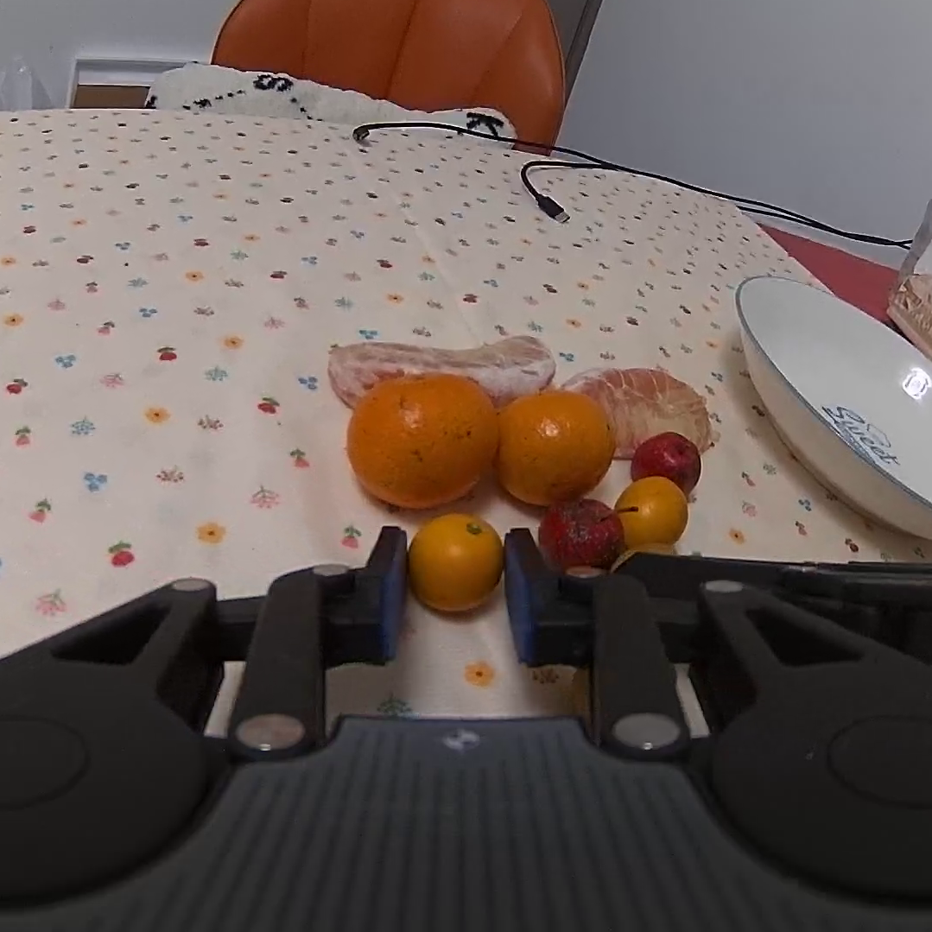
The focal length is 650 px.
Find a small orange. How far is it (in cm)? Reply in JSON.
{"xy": [456, 562], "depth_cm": 15.4}
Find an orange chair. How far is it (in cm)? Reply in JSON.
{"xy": [394, 31], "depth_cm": 79.6}
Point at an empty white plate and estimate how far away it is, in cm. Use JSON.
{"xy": [882, 411], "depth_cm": 32.6}
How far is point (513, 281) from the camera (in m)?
0.322
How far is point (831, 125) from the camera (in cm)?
95.5
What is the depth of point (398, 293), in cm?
28.6
